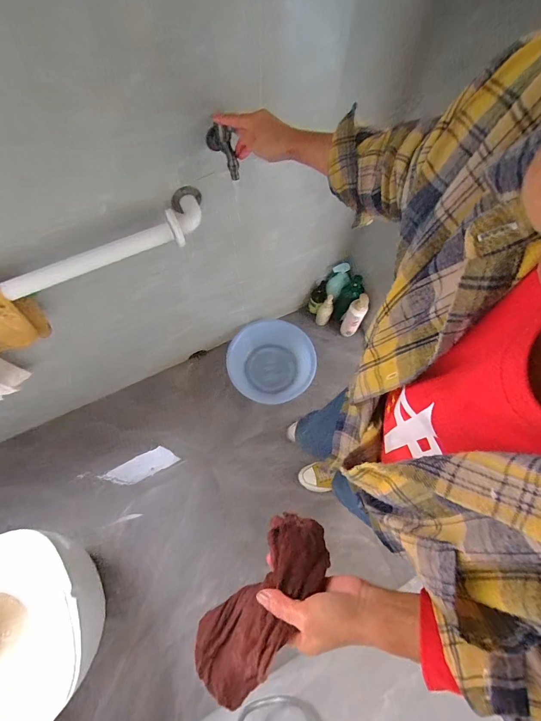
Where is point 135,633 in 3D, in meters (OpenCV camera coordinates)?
(-0.448, 0.910, 1.134)

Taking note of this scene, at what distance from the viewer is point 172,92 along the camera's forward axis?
0.541m

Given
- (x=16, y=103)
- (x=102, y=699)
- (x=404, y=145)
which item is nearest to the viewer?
(x=404, y=145)

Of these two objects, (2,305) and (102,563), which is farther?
(102,563)

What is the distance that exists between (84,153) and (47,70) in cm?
12.9

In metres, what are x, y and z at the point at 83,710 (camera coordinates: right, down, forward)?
(-0.596, 1.116, 1.089)

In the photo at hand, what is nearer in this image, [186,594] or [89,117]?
[89,117]

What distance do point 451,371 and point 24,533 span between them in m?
1.026

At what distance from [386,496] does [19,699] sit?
0.995m

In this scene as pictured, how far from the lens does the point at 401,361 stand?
0.270 m

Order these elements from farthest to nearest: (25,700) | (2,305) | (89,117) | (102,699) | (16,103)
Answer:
(102,699), (25,700), (2,305), (89,117), (16,103)

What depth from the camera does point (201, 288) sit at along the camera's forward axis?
41.69 inches

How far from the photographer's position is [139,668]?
3.585 feet

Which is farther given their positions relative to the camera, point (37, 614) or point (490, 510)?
point (37, 614)

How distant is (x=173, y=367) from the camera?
1.406 meters

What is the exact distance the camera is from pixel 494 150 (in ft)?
0.670

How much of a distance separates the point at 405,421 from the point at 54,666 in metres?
0.952

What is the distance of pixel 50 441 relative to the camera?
129.5cm

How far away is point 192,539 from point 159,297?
83.8cm

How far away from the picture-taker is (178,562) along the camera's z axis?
117.9 centimetres

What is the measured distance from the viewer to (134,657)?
43.68 inches

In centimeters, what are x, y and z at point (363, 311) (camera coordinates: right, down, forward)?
(35.9, -18.8, 131.6)

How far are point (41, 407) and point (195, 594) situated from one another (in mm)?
863
